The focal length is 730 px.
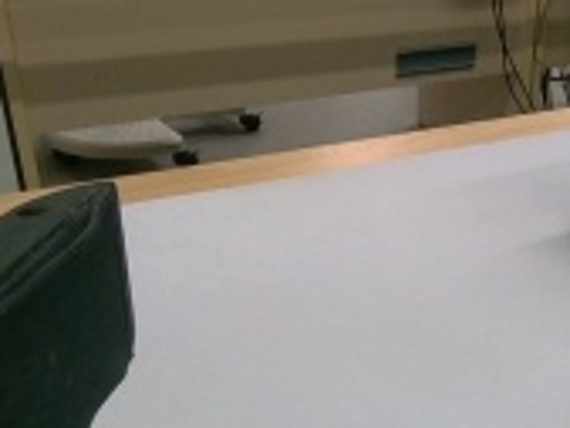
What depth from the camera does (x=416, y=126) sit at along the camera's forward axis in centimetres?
226.5

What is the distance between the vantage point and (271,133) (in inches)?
89.41

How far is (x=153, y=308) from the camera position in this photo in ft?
1.210

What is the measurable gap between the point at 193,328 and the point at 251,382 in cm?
5.0

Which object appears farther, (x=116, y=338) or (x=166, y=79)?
(x=166, y=79)

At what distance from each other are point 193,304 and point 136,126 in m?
1.743

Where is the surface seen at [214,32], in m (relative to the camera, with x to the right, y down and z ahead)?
(-0.138, -0.367, 1.487)

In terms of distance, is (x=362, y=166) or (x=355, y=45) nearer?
(x=362, y=166)

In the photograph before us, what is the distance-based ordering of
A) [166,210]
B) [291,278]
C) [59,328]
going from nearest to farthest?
1. [59,328]
2. [291,278]
3. [166,210]

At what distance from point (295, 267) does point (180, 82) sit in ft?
3.873

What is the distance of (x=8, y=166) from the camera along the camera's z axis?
1448mm

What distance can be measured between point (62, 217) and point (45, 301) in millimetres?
11

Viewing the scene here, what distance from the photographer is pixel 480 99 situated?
1.904 meters

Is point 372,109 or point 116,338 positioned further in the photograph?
point 372,109

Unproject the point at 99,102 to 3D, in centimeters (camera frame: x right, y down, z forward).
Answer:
(-35.4, -22.0, 148.8)

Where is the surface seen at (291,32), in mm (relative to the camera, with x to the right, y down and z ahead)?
(17, -384, 1533)

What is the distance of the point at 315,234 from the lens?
427 mm

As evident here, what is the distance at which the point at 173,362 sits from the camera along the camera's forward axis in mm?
330

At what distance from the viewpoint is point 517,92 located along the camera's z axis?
175.2 cm

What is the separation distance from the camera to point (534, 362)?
1.011ft

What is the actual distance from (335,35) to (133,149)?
70.2cm

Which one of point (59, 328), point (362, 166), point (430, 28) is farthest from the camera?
point (430, 28)

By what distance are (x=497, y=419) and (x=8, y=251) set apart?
0.798ft
